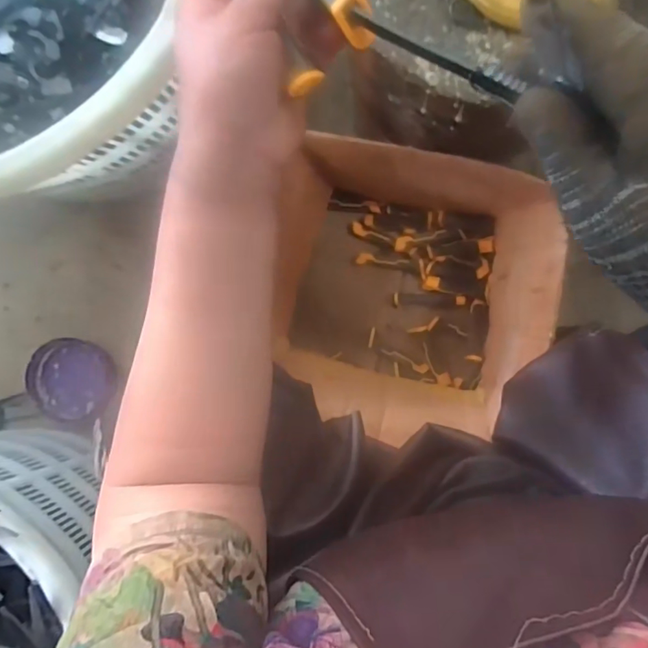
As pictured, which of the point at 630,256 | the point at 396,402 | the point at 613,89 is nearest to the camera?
the point at 613,89

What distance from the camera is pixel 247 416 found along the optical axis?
12.44 inches

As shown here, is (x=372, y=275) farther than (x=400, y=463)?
Yes

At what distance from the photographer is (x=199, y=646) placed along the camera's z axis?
208mm

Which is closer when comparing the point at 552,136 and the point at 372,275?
the point at 552,136

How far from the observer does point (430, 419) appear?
0.568 m

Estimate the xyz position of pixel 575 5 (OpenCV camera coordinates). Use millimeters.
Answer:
(91, -115, 167)

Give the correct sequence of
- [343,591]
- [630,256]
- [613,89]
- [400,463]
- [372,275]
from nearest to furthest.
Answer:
[613,89] → [630,256] → [343,591] → [400,463] → [372,275]

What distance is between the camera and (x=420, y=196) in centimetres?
62.1

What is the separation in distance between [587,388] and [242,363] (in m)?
0.287

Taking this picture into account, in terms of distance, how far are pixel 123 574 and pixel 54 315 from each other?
0.692 metres

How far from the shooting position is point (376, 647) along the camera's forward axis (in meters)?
0.215

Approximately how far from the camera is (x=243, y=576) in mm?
262

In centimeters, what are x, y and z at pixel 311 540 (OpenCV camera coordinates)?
(-0.6, 15.7, 36.0)

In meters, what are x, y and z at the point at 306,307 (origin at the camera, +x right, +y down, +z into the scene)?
(-0.019, -0.023, 0.689)

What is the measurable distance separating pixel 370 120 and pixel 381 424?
34.4 cm

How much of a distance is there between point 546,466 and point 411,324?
0.333 m

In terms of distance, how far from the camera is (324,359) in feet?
2.228

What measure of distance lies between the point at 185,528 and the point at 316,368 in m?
0.397

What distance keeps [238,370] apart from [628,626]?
23.3 centimetres

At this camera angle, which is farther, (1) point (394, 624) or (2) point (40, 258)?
(2) point (40, 258)

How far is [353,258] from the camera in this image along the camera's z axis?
2.302 feet

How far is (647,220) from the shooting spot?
185 millimetres
